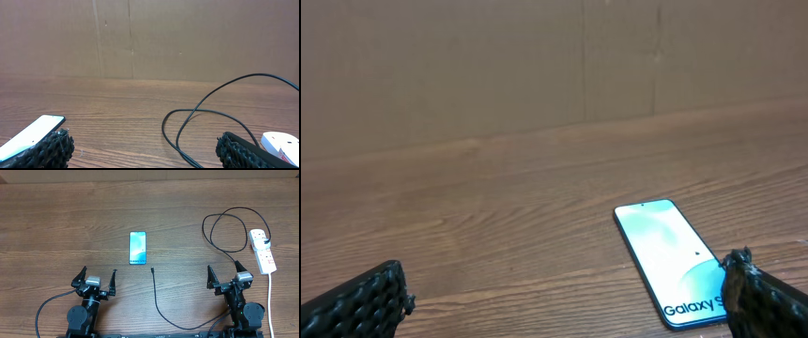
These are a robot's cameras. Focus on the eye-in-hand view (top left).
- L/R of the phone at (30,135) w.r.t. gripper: left
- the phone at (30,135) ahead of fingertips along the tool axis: 19.3 centimeters
